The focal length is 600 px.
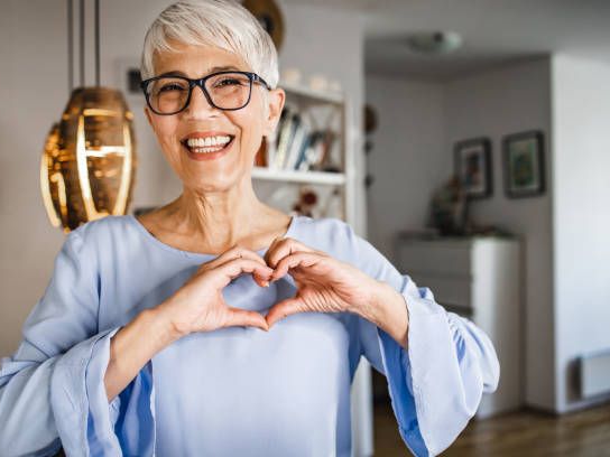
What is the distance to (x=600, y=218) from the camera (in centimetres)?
409

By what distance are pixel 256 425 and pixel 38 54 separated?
741mm

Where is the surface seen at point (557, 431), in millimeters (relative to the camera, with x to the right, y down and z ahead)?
(1534, 1234, 3619)

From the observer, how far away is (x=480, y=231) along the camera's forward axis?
13.6ft

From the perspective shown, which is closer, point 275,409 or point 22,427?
point 22,427

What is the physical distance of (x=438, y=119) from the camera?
4633 millimetres

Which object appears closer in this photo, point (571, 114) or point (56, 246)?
point (56, 246)

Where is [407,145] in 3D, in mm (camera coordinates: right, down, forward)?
(780, -635, 4540)

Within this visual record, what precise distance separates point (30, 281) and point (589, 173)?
384 cm

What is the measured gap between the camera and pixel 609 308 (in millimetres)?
4156

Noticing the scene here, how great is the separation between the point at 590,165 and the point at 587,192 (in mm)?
186

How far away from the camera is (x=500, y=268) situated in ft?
13.0

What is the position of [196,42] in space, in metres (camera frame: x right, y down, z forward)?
(-0.14, -0.24, 0.78)

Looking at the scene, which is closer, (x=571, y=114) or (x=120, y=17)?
(x=120, y=17)

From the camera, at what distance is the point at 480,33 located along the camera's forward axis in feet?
11.0

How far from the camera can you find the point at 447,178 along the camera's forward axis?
464 centimetres

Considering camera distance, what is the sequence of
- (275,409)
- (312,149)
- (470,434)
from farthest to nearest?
1. (470,434)
2. (312,149)
3. (275,409)

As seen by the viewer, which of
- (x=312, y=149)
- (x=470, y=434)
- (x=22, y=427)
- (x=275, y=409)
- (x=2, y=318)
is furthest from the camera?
(x=470, y=434)

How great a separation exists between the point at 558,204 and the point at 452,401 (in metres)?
3.36

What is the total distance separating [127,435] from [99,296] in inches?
7.5

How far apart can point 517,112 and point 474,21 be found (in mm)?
1116

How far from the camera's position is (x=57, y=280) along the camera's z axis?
0.79 metres

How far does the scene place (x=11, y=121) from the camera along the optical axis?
1.09 meters
